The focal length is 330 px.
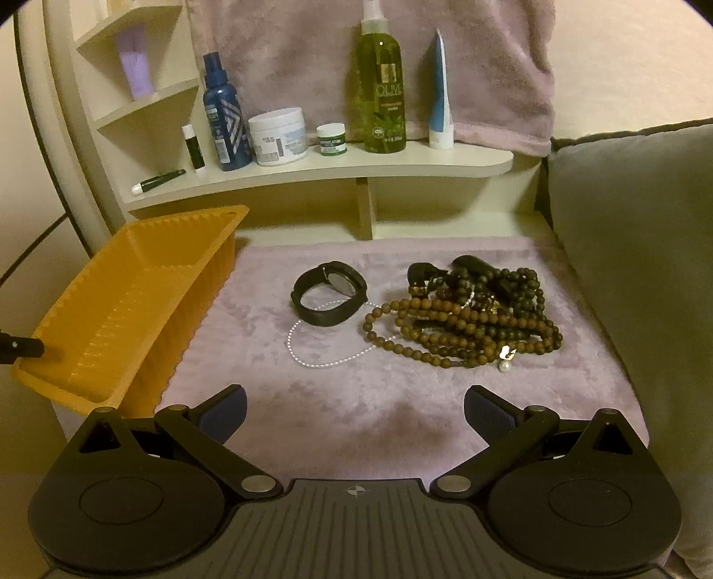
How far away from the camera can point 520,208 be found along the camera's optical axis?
414 millimetres

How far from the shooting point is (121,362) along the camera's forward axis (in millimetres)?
286

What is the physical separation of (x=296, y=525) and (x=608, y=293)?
31.4 cm

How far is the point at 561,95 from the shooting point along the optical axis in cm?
30.5

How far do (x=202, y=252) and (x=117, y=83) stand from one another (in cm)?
30.0

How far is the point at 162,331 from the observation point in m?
0.225

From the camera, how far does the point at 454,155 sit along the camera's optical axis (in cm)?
32.0

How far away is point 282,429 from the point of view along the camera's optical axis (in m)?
0.229

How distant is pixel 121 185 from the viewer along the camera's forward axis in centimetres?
35.7

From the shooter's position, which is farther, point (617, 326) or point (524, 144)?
point (524, 144)

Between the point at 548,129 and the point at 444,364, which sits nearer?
the point at 444,364

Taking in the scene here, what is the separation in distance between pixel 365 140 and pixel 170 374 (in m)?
0.315

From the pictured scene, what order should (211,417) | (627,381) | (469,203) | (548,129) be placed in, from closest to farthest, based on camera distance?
(211,417) < (627,381) < (548,129) < (469,203)

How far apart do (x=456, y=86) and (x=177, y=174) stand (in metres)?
0.389

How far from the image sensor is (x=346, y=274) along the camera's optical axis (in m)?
0.300

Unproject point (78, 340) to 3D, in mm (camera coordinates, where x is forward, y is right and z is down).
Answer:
(285, -320, 38)

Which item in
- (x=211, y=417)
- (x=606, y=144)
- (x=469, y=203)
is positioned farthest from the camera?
(x=469, y=203)

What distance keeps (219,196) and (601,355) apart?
49.2 centimetres

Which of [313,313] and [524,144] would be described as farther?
[524,144]

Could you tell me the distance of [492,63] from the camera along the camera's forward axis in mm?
272

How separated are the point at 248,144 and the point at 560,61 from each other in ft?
1.395

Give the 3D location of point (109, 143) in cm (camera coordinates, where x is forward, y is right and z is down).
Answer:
(31.6, -33.2, -22.5)

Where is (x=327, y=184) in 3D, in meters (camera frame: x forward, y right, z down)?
(0.423, -0.036, -0.166)
